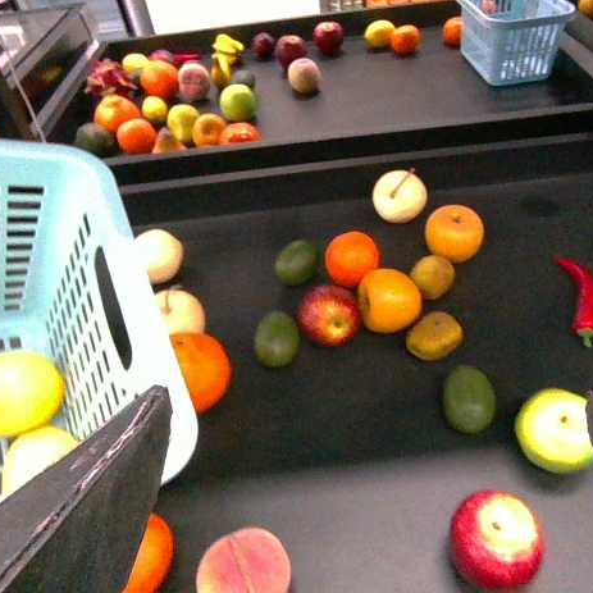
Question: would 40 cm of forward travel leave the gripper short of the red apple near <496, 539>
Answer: No.

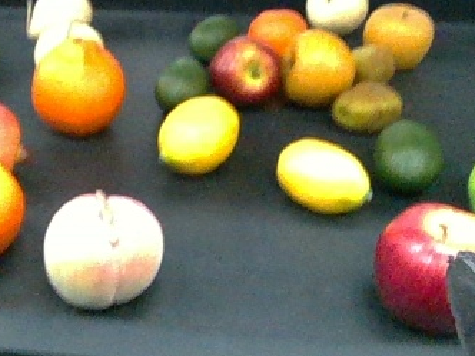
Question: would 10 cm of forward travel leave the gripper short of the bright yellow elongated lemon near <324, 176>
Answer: Yes.

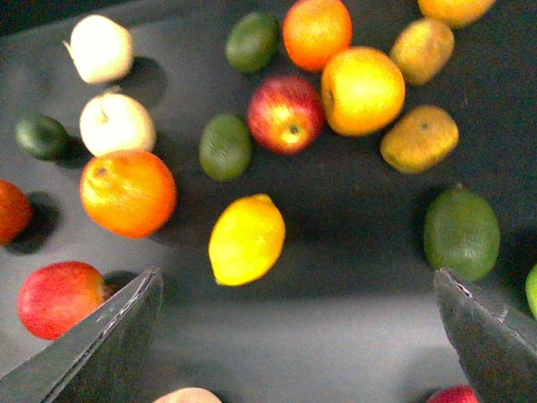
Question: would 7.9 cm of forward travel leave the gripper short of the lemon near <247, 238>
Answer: Yes.

